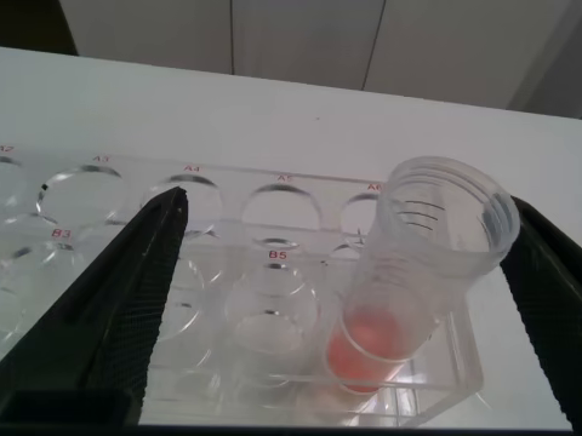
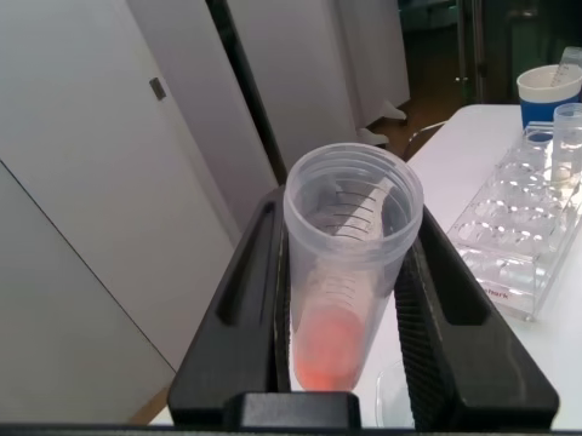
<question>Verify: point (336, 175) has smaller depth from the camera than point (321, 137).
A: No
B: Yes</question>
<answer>B</answer>
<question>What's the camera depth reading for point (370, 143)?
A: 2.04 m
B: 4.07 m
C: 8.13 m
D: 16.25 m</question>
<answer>A</answer>
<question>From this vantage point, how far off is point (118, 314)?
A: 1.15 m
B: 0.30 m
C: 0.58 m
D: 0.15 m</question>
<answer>A</answer>
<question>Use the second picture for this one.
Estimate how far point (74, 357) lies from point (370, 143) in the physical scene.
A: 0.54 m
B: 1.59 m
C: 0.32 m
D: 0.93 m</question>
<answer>B</answer>
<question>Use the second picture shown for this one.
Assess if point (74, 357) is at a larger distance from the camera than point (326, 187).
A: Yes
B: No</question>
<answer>A</answer>
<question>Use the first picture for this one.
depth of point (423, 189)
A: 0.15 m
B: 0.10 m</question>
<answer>B</answer>
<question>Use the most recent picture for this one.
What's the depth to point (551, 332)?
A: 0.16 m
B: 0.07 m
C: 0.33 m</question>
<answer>C</answer>
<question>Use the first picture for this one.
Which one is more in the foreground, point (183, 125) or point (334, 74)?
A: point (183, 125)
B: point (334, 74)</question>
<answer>A</answer>
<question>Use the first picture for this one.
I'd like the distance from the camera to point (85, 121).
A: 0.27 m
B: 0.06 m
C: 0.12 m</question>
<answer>A</answer>
